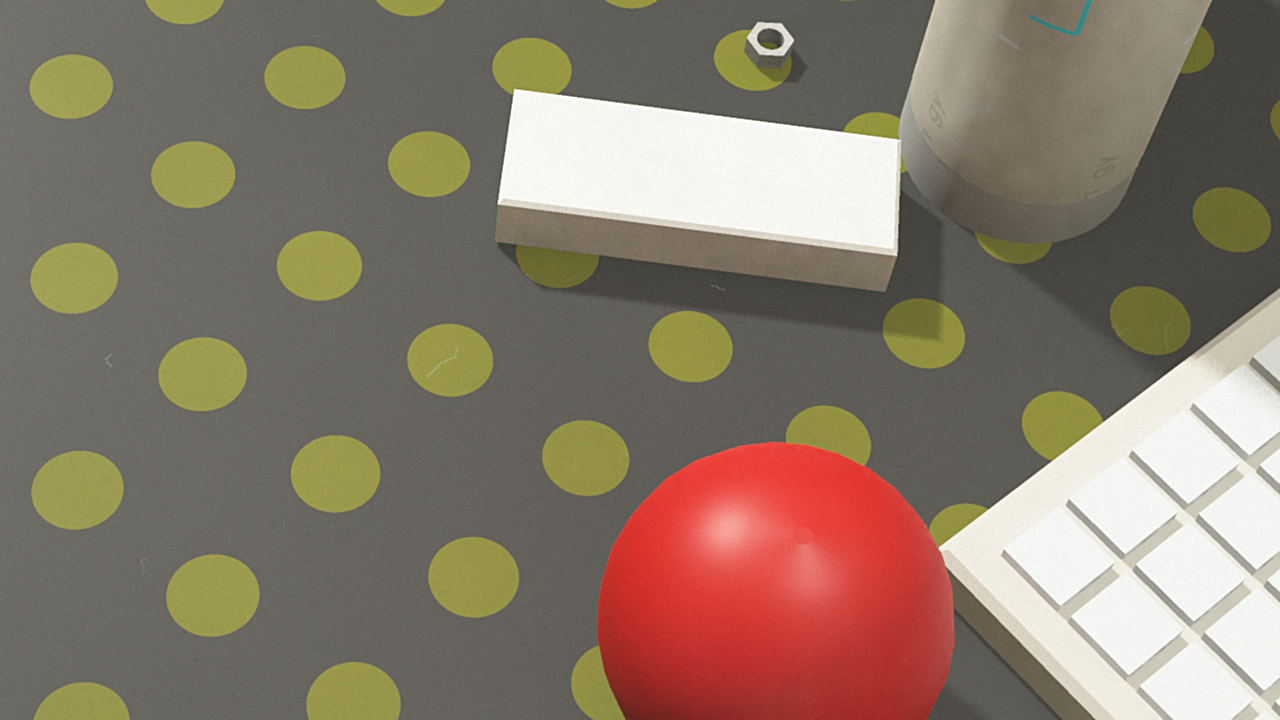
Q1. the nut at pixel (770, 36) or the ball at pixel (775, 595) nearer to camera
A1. the ball

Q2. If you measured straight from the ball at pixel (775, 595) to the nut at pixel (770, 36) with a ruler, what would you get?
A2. 0.190 metres

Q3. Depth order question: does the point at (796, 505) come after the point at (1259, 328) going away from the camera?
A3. no

